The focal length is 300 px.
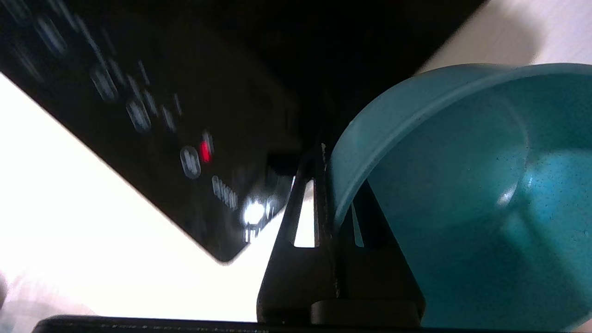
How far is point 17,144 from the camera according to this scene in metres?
0.20

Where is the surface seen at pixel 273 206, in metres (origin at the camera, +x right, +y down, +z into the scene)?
(-0.015, 0.026, 0.203)

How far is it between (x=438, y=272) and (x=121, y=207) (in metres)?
0.21

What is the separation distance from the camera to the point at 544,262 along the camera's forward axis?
148mm

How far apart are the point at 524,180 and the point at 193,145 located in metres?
0.20

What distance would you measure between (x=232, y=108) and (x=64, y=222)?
0.15 meters

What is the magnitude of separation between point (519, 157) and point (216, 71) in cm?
18.0

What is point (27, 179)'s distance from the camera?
0.21 meters

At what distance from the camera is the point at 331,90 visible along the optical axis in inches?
7.46

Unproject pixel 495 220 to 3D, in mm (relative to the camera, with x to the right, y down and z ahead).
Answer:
(114, 30, 168)

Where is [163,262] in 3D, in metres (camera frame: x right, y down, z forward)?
(-0.095, 0.067, 0.212)

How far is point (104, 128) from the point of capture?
19.7 cm

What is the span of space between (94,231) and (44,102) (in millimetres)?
93

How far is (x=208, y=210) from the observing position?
0.20 meters

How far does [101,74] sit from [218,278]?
15.7cm

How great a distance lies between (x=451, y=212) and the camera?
170 millimetres

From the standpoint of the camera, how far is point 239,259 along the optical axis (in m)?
0.21

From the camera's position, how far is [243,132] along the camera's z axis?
194mm
